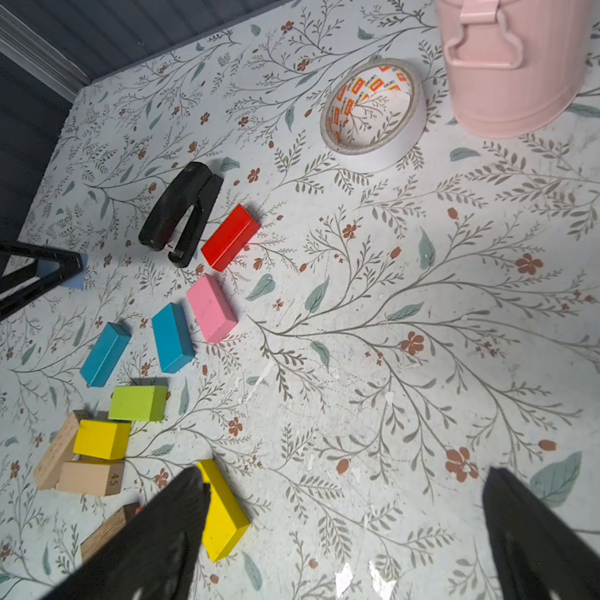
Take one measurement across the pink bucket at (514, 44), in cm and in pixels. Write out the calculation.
Physical size ≈ 9.0 cm
Edge pixels: (447, 69), (584, 69)
Size in the image = 584 - 447 = 137 px
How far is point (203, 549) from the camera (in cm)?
26.4
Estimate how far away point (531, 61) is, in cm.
19.7
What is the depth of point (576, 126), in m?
0.23
